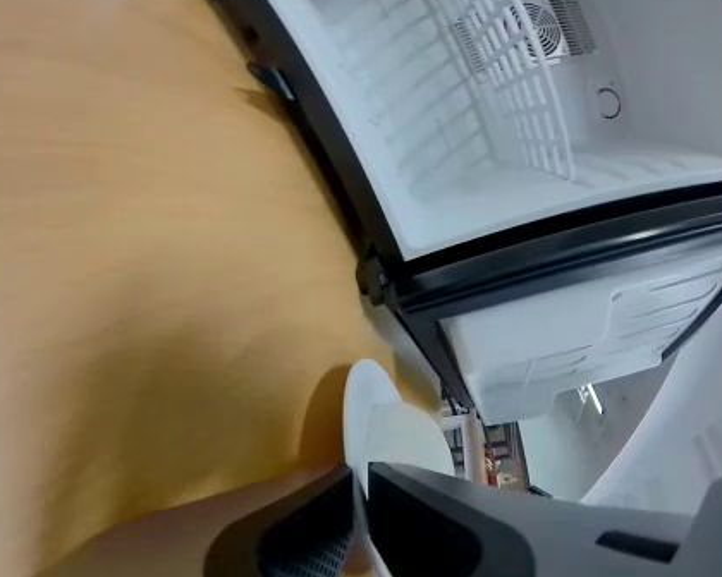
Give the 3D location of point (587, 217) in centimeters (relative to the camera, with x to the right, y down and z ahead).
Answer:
(19.2, -7.0, 18.6)

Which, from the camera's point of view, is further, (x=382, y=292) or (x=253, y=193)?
(x=382, y=292)

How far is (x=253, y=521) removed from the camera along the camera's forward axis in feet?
0.159

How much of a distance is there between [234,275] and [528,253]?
203 mm

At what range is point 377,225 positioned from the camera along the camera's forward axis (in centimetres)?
24.1

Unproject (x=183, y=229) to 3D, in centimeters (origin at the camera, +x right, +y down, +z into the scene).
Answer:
(-7.9, -2.9, 10.4)

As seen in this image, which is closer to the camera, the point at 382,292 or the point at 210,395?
the point at 210,395

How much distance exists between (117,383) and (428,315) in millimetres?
210

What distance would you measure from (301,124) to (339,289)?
6.67 inches

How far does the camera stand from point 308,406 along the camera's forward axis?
14.2 cm

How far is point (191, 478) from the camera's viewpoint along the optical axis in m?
0.069

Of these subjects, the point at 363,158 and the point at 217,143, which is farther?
the point at 363,158

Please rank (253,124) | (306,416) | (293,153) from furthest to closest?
(293,153) > (253,124) > (306,416)

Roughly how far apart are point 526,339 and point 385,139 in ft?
1.073

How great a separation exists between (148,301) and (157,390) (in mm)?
33

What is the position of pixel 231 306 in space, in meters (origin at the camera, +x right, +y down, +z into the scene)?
(-0.062, 0.007, 0.117)

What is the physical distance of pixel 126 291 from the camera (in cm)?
7.5

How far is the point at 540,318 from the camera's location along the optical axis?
19.5 cm

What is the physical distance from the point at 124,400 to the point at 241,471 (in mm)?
58

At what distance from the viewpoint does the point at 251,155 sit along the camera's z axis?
0.164 m

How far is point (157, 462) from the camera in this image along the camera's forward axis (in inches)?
2.44

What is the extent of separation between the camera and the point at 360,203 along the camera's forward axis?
0.769 ft

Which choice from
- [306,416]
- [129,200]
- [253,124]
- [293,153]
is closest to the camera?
[129,200]
